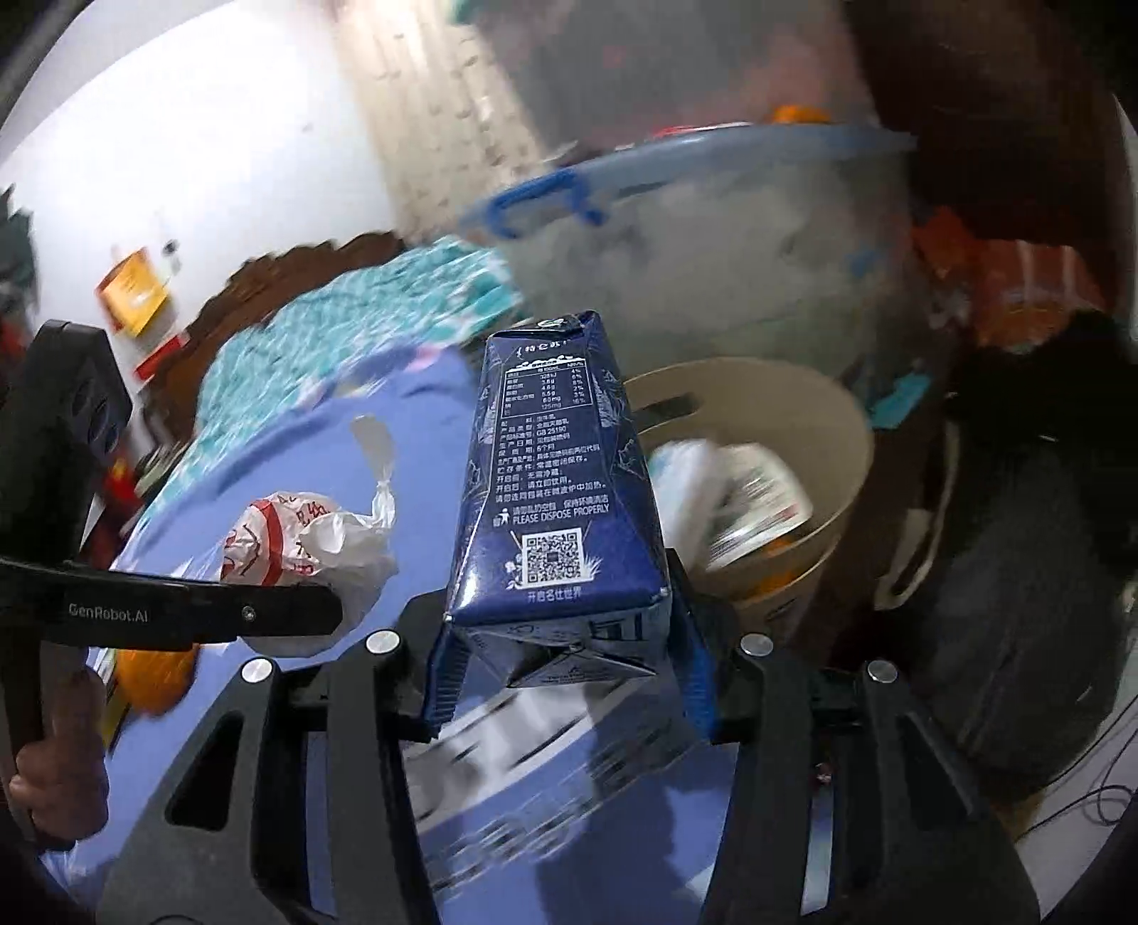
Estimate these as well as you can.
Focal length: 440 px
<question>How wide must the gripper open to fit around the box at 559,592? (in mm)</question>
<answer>43 mm</answer>
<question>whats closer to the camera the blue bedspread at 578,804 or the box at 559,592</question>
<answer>the box</answer>
